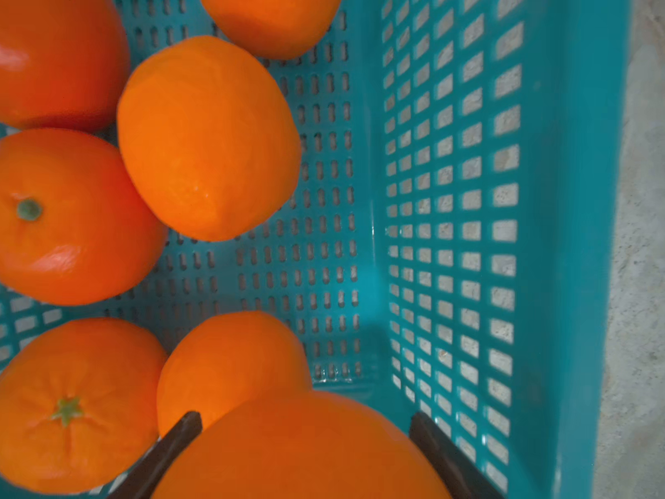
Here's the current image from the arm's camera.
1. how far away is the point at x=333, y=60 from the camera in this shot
17.4 centimetres.
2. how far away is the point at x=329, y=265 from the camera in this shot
18.5 centimetres.
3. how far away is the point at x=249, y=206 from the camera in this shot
11.8 centimetres.
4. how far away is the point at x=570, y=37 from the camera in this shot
7.6 centimetres.
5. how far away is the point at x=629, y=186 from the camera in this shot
20.3 centimetres.
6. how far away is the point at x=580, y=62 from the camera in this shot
7.6 centimetres.
